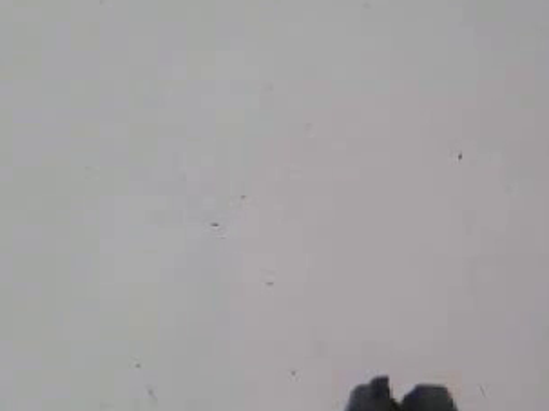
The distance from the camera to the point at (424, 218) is 29 cm.
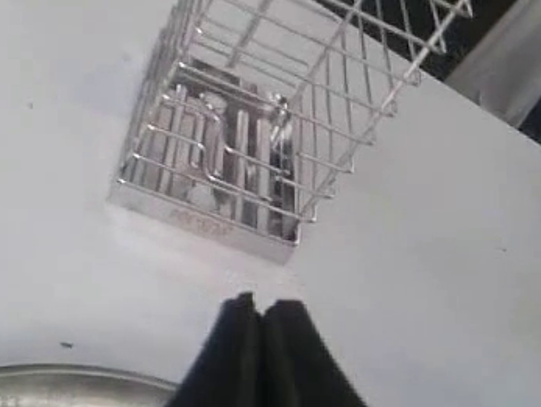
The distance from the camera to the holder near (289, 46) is 64 cm.
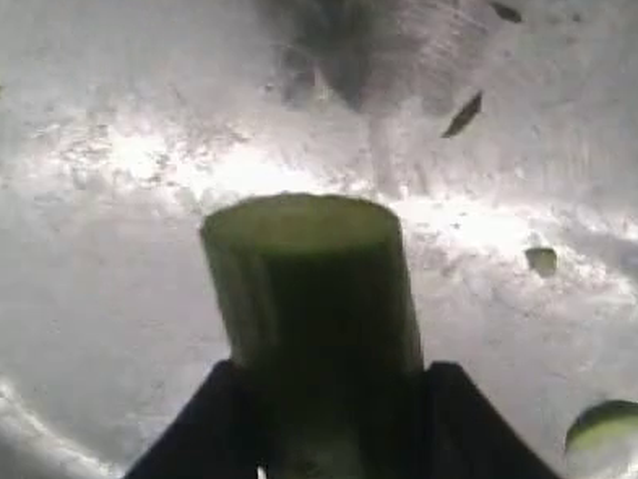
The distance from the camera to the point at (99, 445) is 23 cm.
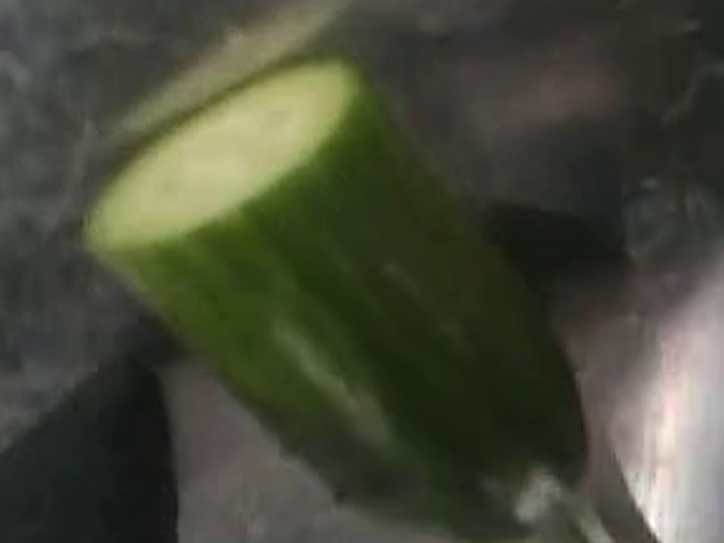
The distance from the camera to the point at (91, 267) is 12 cm.
